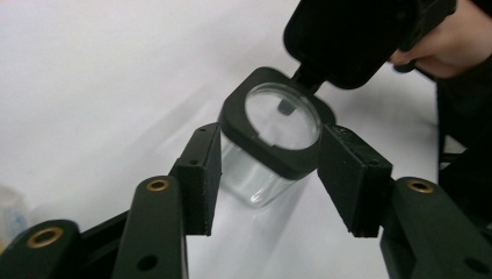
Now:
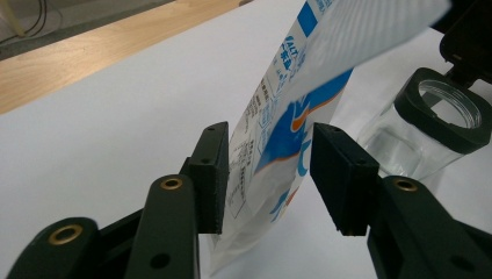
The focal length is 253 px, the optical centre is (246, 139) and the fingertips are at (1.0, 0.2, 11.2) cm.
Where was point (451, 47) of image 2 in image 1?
[296, 41]
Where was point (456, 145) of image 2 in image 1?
[285, 172]
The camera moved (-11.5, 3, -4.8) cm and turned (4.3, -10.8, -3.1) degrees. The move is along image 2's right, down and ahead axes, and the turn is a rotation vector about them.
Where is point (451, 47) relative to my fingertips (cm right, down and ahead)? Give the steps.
In image 1: (296, 41)
Lens distortion: small
With the camera's turn undone = (296, 41) rotated by (-4.3, 10.8, 3.1) degrees = (351, 61)
Shift in x = 351 - 451 = -100 px
Pixels from centre = 351 - 246 = 105 px
Depth = (focal length * move right - pixels from centre * move ahead) / shift = (253 * (-11.5) - 105 * (-4.8)) / (-100) = (-2909.5 - (-504)) / (-100) = -2405.5 / (-100) = 24.1 cm
Right of the camera: about 19.9 cm
Down from the camera: about -8.9 cm
From the fingertips = (right, down, depth) - fingertips = (19.9, -8.9, 24.1) - (1.0, 0.2, 11.2) = (18.9, -9.1, 12.9) cm
Between the fingers? no
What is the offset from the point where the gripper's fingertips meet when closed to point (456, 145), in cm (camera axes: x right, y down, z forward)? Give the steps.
In image 1: (285, 172)
Lens distortion: small
With the camera's turn undone = (285, 172) rotated by (-4.3, 10.8, 3.1) degrees = (334, 197)
Shift in x = 334 - 456 = -122 px
Pixels from centre = 334 - 246 = 88 px
Depth = (focal length * move right - pixels from centre * move ahead) / shift = (253 * (-11.5) - 88 * (-4.8)) / (-122) = (-2909.5 - (-422.4)) / (-122) = -2487.1 / (-122) = 20.4 cm
Right of the camera: about 17.2 cm
Down from the camera: about 0.5 cm
From the fingertips = (right, down, depth) - fingertips = (17.2, 0.5, 20.4) - (1.0, 0.2, 11.2) = (16.2, 0.3, 9.2) cm
Between the fingers? no
